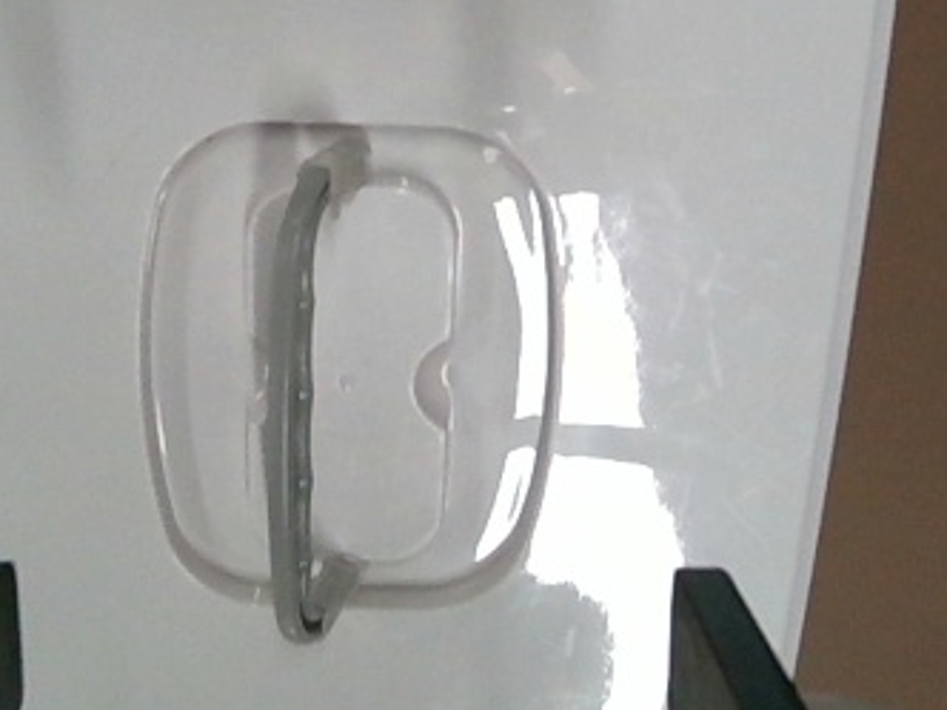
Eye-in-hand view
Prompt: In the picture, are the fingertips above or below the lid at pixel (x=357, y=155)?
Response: Below.

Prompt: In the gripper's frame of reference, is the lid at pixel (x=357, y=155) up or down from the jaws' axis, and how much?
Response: 6.7 cm up.

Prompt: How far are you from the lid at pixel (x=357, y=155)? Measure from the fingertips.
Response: 11.1 cm.

